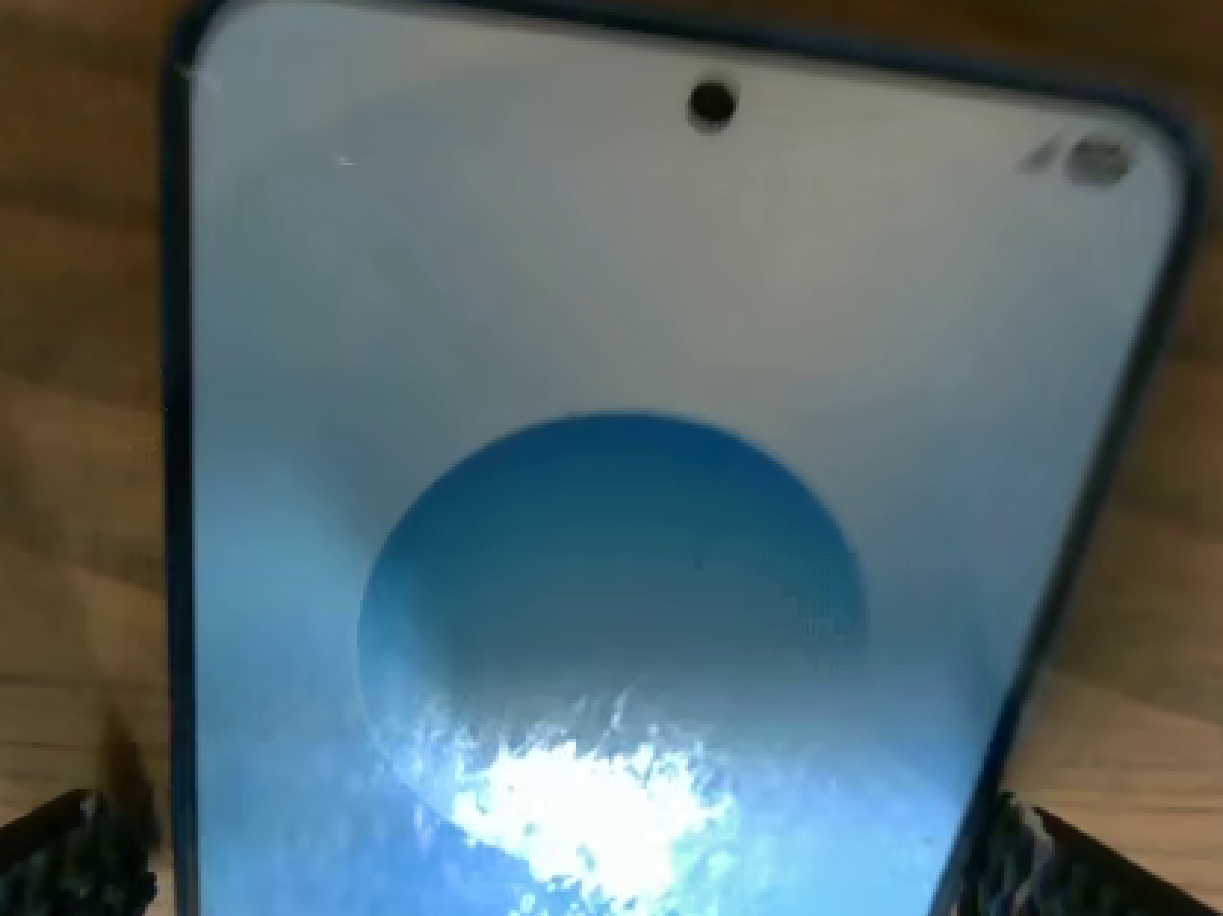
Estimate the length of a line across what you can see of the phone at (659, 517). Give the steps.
Actual span ~ 8.1 cm
Edge pixels: (169, 517), (1091, 517)
Span in pixels = 1091 - 169 = 922 px
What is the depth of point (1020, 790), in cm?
9.8
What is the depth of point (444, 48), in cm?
6.9
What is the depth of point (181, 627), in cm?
8.6
